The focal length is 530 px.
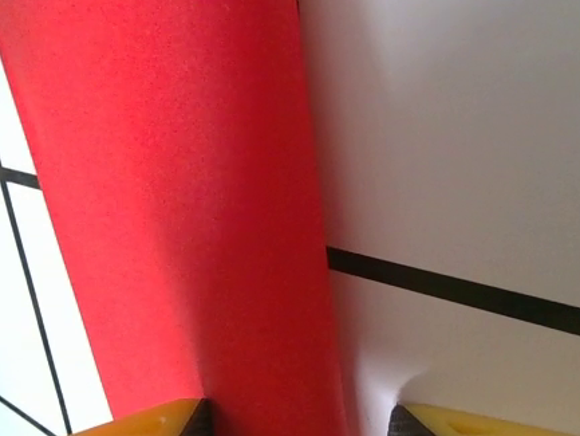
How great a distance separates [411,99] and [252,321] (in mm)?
43

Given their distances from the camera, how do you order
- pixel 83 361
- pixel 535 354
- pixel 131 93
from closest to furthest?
pixel 535 354 → pixel 131 93 → pixel 83 361

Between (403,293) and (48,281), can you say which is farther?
(48,281)

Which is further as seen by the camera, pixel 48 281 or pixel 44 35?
pixel 48 281

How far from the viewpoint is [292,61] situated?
0.070 metres

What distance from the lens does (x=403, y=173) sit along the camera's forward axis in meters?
0.067

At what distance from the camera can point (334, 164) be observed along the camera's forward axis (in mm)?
73

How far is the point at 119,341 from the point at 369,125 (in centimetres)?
8.4

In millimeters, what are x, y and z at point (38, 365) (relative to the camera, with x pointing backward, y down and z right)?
(-163, 45, -78)

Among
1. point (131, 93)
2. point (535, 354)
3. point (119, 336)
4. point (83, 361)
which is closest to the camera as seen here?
point (535, 354)

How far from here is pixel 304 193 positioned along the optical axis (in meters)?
0.076

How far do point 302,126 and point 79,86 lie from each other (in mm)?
47

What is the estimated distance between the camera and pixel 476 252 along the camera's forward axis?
2.57 inches

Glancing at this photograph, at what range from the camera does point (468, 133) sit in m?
0.061

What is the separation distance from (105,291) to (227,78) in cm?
6.7

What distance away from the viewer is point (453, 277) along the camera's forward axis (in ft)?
0.224

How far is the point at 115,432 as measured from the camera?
0.076 metres

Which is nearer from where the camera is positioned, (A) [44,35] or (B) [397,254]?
(B) [397,254]

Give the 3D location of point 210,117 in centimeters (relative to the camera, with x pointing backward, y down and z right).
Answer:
(-7.6, -1.4, -1.1)

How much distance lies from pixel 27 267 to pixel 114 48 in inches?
3.24

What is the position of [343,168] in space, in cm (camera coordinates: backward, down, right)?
(-7.3, -0.7, 0.7)

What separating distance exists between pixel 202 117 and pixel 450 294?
4.2 centimetres

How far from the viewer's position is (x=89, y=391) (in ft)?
0.483
